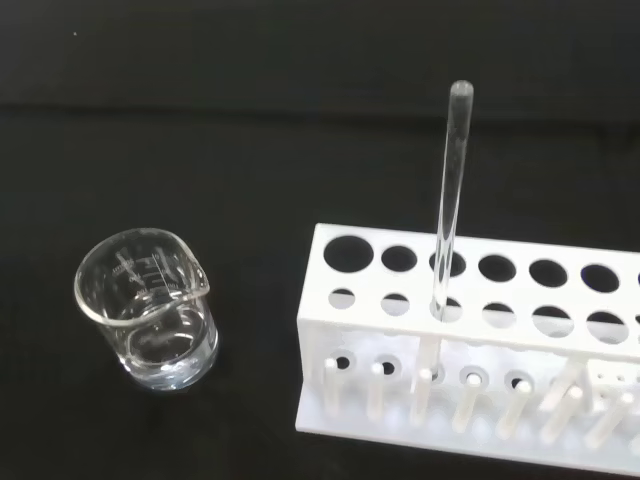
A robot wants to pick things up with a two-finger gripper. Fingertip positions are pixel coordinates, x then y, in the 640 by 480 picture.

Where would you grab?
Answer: [[74, 335], [216, 269]]

